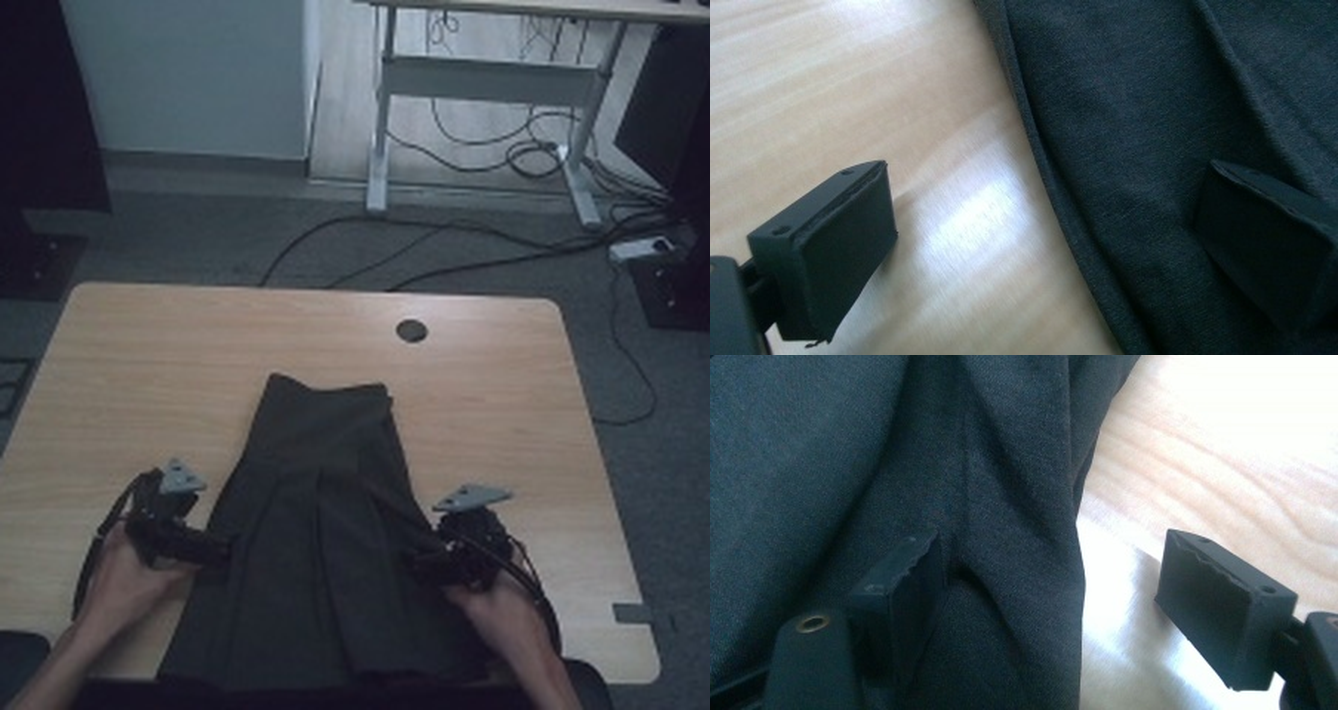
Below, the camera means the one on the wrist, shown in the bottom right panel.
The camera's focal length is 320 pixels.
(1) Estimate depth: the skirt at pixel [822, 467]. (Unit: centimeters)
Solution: 9.6 cm.
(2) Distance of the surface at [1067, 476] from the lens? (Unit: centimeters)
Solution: 9.7 cm.
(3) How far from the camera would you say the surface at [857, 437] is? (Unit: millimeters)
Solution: 104 mm.
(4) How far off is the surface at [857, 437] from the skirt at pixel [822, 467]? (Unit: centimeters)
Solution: 1.5 cm.
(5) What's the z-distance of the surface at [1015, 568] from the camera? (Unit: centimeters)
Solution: 9.8 cm.
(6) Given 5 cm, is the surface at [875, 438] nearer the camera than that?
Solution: No.
